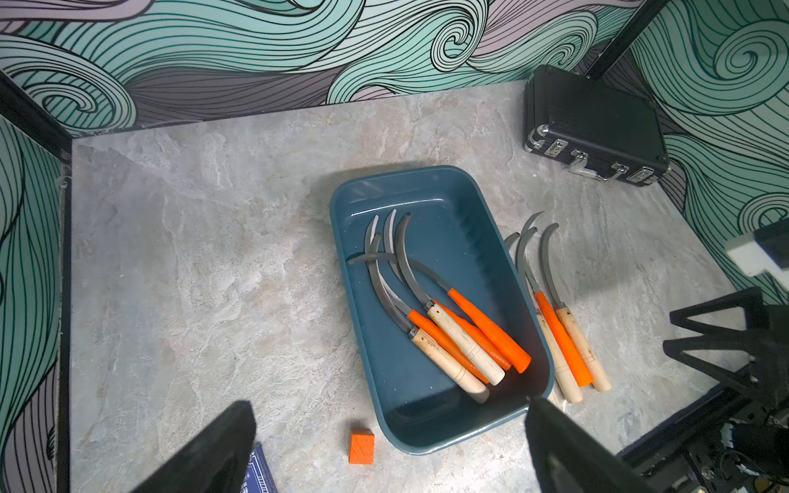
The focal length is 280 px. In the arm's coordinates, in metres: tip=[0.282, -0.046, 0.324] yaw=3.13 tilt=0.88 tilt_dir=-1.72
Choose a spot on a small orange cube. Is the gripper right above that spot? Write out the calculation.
Small orange cube: pixel (363, 438)
Going straight down, the gripper lands at: (354, 383)
Offset right in the picture ≈ 0.013 m
Offset up in the picture ≈ -0.057 m
Picture right, in the arm's axes = (cos(yaw), sin(yaw)) = (cos(3.13), sin(3.13)) = (-1.000, 0.012)
Picture up, in the arm's axes = (-sin(yaw), cos(yaw)) = (-0.012, -1.000)
Move = offset right × picture right + offset up × picture up = 0.013 × (-1.000, 0.012) + (-0.057) × (-0.012, -1.000) = (-0.012, 0.057) m
Target = tip + move = (0.282, -0.046) + (-0.012, 0.057) = (0.270, 0.011) m
Length of the move = √((-0.012)² + 0.057²) = 0.058 m
Lined up (within 0.02 m)? 0.058 ≥ 0.02, so no
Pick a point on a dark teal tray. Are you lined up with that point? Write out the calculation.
Dark teal tray: pixel (428, 415)
Going straight down, the gripper lands at: (354, 383)
Offset right in the picture ≈ 0.103 m
Offset up in the picture ≈ -0.038 m
Picture right, in the arm's axes = (cos(yaw), sin(yaw)) = (cos(3.13), sin(3.13)) = (-1.000, 0.012)
Picture up, in the arm's axes = (-sin(yaw), cos(yaw)) = (-0.012, -1.000)
Move = offset right × picture right + offset up × picture up = 0.103 × (-1.000, 0.012) + (-0.038) × (-0.012, -1.000) = (-0.103, 0.039) m
Target = tip + move = (0.282, -0.046) + (-0.103, 0.039) = (0.179, -0.007) m
Length of the move = √((-0.103)² + 0.039²) = 0.110 m
Lined up (within 0.02 m)? 0.110 ≥ 0.02, so no
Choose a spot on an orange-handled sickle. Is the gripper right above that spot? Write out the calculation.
Orange-handled sickle: pixel (467, 325)
Going straight down, the gripper lands at: (354, 383)
Offset right in the picture ≈ 0.166 m
Offset up in the picture ≈ 0.073 m
Picture right, in the arm's axes = (cos(yaw), sin(yaw)) = (cos(3.13), sin(3.13)) = (-1.000, 0.012)
Picture up, in the arm's axes = (-sin(yaw), cos(yaw)) = (-0.012, -1.000)
Move = offset right × picture right + offset up × picture up = 0.166 × (-1.000, 0.012) + 0.073 × (-0.012, -1.000) = (-0.167, -0.071) m
Target = tip + move = (0.282, -0.046) + (-0.167, -0.071) = (0.115, -0.117) m
Length of the move = √((-0.167)² + (-0.071)²) = 0.181 m
Lined up (within 0.02 m)? 0.181 ≥ 0.02, so no
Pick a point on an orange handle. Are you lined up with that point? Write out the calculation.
Orange handle: pixel (499, 337)
Going straight down, the gripper lands at: (354, 383)
Offset right in the picture ≈ 0.210 m
Offset up in the picture ≈ 0.056 m
Picture right, in the arm's axes = (cos(yaw), sin(yaw)) = (cos(3.13), sin(3.13)) = (-1.000, 0.012)
Picture up, in the arm's axes = (-sin(yaw), cos(yaw)) = (-0.012, -1.000)
Move = offset right × picture right + offset up × picture up = 0.210 × (-1.000, 0.012) + 0.056 × (-0.012, -1.000) = (-0.211, -0.053) m
Target = tip + move = (0.282, -0.046) + (-0.211, -0.053) = (0.071, -0.099) m
Length of the move = √((-0.211)² + (-0.053)²) = 0.218 m
Lined up (within 0.02 m)? 0.218 ≥ 0.02, so no
